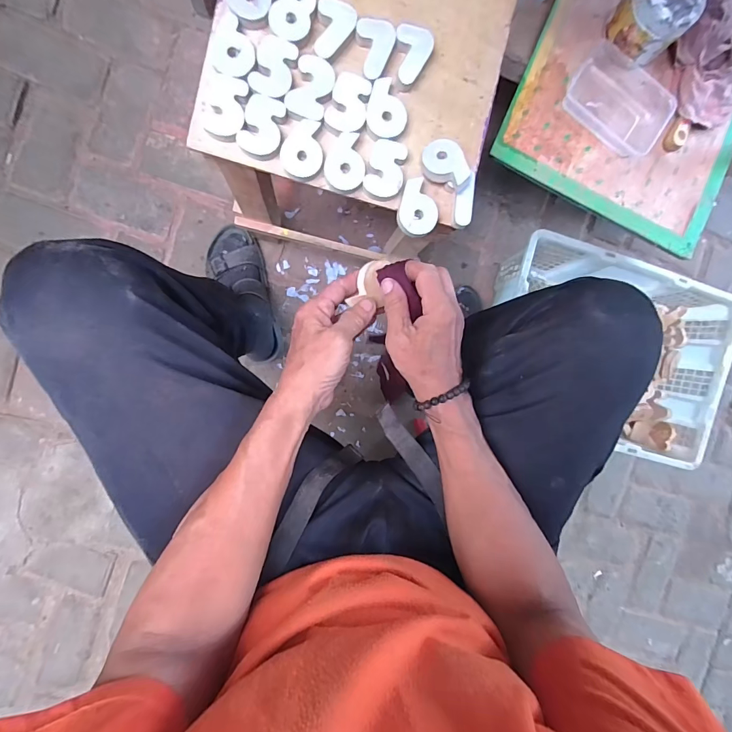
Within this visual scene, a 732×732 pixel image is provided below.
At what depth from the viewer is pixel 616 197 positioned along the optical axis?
2.129ft

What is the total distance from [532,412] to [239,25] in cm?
50.9

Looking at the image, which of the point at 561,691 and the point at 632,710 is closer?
the point at 632,710

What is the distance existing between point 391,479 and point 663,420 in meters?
0.765

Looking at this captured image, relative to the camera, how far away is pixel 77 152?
29.34 inches

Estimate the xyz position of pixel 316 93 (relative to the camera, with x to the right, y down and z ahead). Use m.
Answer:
(-0.055, -0.304, 0.422)

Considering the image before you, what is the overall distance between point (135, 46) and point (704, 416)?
136.4 cm

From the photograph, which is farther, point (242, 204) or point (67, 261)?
point (242, 204)

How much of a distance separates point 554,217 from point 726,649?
1269mm

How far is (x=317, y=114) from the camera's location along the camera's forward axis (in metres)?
0.425

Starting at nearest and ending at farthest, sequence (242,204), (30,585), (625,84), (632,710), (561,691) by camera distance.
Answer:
(632,710)
(561,691)
(242,204)
(625,84)
(30,585)

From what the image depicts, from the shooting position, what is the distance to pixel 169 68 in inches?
29.54

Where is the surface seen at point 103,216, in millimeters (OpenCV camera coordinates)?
(-520, -297, 755)

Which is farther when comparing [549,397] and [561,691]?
[549,397]

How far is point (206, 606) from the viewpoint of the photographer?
11.54 inches

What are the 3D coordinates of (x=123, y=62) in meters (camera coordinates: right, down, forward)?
(-0.475, -0.593, 0.742)

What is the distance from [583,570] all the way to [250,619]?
0.949 m

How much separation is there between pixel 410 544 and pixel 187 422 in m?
0.244

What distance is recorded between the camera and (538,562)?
1.122ft

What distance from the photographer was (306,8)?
415 mm

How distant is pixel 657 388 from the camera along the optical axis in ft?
2.836

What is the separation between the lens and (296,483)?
38.8cm

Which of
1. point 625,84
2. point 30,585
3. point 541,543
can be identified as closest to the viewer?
point 541,543
